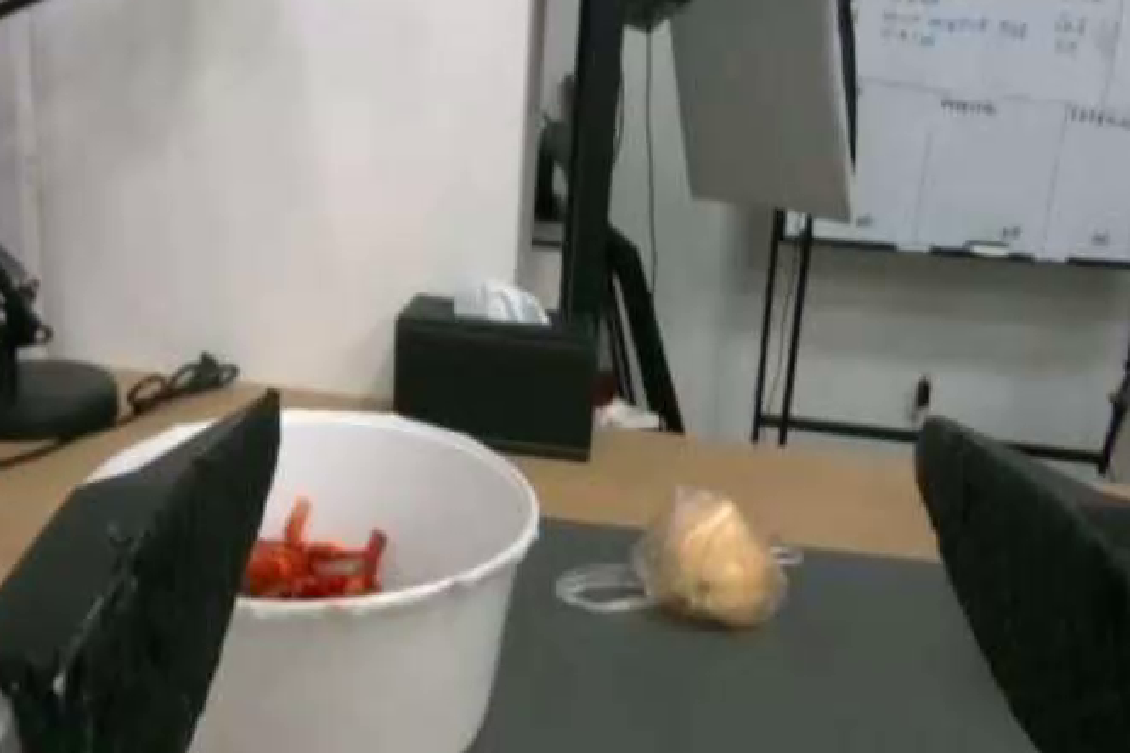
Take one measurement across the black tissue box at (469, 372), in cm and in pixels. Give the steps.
Physical size: about 19.0 cm
Opposite edges: (396, 358), (591, 397)
Size in pixels = sqrt((591 - 396)^2 + (397 - 358)^2) = 199 px
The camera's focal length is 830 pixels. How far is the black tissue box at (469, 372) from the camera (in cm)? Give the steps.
Distance from the camera = focal length * physical size / size in pixels = 830 * 19.0 / 199 = 79.2 cm
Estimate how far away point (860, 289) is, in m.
3.114
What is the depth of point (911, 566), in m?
0.663
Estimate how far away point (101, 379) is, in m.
0.793
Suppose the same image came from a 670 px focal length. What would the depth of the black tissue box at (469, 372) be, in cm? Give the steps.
Distance from the camera = focal length * physical size / size in pixels = 670 * 19.0 / 199 = 64.0 cm
